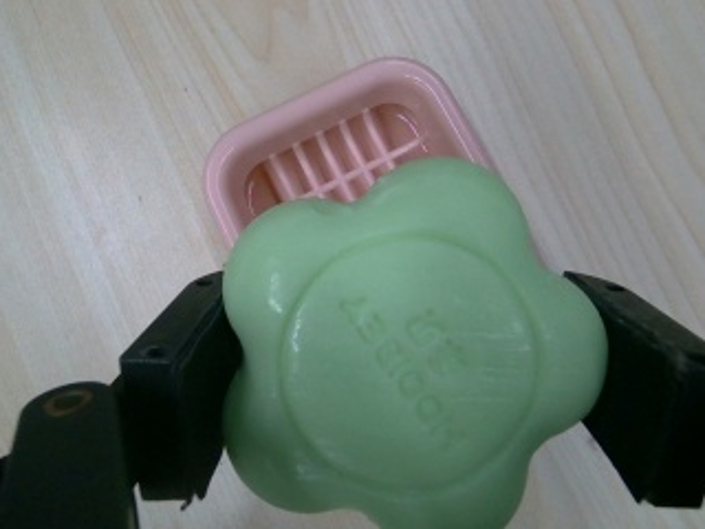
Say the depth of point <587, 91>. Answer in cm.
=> Point <587, 91> sits about 18.1 cm away.
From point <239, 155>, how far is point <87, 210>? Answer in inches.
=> Estimated: 2.8 in.
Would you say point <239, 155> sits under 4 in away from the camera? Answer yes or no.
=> No.
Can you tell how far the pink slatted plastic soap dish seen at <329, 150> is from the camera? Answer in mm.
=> Estimated at 157 mm.
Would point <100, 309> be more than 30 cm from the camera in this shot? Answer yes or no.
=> No.
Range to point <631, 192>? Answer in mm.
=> I'd say 179 mm.
